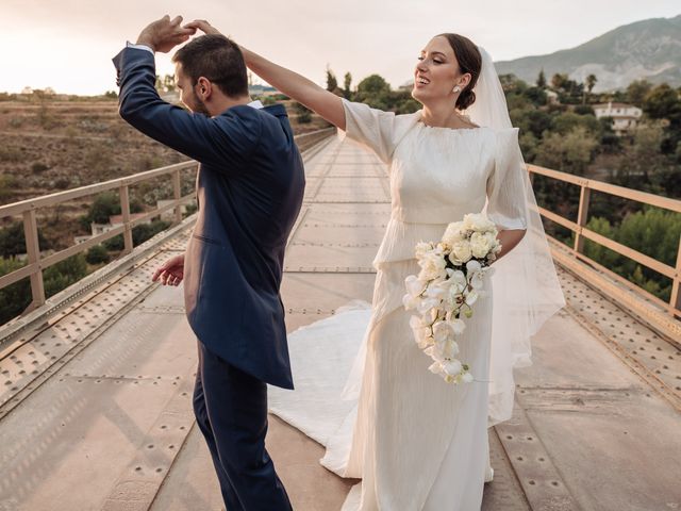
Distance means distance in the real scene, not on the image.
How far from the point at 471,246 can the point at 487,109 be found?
976 mm

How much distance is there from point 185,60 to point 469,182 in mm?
1121

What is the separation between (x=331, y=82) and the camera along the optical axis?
68000mm

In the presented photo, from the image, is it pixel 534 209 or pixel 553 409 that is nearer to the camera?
pixel 534 209

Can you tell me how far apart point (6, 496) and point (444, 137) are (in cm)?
245

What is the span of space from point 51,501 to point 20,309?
588 inches

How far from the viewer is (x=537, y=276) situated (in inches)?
113

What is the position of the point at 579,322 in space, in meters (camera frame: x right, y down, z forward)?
(2.04, 0.57, 4.87)

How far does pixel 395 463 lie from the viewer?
236cm

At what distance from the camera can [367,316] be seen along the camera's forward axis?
16.0 feet

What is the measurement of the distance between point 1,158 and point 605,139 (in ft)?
255

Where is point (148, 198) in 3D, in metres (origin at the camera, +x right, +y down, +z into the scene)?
(-16.39, -4.86, 48.59)

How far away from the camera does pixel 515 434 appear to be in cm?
315

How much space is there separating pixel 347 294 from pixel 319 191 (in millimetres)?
7370

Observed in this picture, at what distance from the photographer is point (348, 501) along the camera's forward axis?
2.50 metres

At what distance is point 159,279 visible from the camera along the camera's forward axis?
2324 mm

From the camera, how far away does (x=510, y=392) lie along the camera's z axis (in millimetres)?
2787

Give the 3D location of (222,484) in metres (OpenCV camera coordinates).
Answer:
(-0.44, 0.85, 2.12)

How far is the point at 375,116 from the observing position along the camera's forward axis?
231 cm

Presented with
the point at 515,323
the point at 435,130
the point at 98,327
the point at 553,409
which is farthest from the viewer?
the point at 98,327

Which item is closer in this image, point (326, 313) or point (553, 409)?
point (553, 409)

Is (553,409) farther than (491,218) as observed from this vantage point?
Yes

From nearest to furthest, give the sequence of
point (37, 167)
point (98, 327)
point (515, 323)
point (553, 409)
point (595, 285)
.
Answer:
point (515, 323) → point (553, 409) → point (98, 327) → point (595, 285) → point (37, 167)
